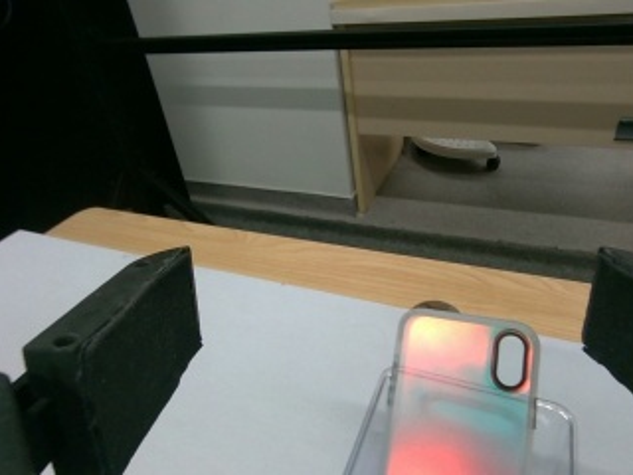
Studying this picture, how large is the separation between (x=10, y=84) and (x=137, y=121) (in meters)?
0.346

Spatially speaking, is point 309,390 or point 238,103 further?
point 238,103

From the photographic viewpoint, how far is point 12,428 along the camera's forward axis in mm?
54

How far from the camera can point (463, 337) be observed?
224 millimetres

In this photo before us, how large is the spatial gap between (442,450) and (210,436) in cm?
16.9

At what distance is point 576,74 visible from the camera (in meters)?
1.074

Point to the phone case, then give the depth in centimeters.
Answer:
(463, 406), 21.5 centimeters

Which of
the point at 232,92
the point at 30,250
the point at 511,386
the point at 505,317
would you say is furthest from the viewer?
the point at 232,92

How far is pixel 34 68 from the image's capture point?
4.151 ft

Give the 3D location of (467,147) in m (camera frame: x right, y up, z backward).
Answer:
(0.620, 0.368, -1.709)

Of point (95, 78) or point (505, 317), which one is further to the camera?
point (95, 78)

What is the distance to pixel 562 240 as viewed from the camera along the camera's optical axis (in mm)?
1366

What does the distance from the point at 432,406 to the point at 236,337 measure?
205 mm

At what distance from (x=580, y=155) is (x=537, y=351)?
194.7 cm

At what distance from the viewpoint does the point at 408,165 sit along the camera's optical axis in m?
1.938

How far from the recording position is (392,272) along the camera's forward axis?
0.449 m

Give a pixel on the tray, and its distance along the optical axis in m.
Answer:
(556,436), 0.197 m

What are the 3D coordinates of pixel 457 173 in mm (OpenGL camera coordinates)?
(615, 279, -1820)

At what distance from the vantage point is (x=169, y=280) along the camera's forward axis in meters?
0.085
